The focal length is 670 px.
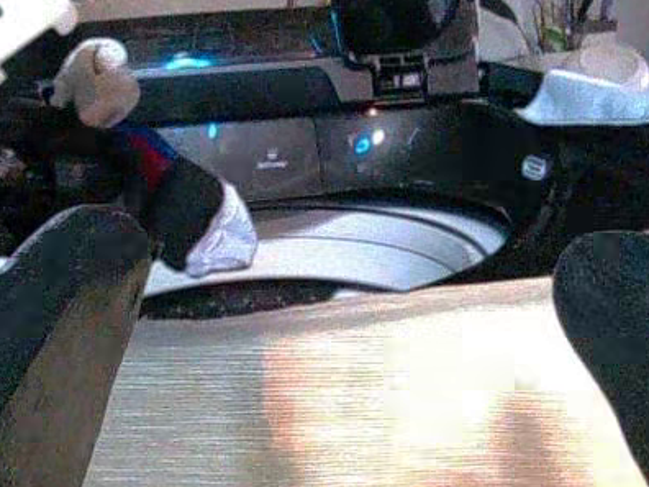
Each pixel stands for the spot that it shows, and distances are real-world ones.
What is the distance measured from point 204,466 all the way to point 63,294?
0.396 ft

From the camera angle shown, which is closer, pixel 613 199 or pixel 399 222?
pixel 613 199

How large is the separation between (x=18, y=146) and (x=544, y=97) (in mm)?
335

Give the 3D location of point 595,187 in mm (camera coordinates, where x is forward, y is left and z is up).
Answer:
(382, -155, 32)

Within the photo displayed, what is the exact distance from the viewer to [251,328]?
18.8 cm

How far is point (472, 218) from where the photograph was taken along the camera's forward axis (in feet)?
1.800

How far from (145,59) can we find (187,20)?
0.050 metres

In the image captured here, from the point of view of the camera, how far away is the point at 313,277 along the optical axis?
57.8cm

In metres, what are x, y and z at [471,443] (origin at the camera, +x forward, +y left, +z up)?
(0.180, -0.039, -0.052)

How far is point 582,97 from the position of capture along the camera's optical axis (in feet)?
1.302

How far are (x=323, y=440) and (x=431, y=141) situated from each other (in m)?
0.407

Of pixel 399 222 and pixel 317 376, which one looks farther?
pixel 399 222

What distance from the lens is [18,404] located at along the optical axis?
2.48 inches

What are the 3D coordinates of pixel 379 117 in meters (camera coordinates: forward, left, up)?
(0.557, -0.046, 0.107)

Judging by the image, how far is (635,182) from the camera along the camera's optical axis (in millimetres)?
350

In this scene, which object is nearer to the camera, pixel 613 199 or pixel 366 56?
pixel 613 199

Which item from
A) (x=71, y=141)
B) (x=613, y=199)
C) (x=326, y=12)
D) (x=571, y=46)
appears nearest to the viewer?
(x=71, y=141)

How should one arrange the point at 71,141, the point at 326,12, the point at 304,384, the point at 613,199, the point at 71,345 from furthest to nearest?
the point at 326,12, the point at 613,199, the point at 71,141, the point at 304,384, the point at 71,345

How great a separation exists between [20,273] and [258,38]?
19.98 inches

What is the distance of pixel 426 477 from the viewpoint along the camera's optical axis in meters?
0.180

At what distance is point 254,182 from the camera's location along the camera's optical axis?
1.902ft

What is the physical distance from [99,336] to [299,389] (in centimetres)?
10.6

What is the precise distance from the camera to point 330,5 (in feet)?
1.761
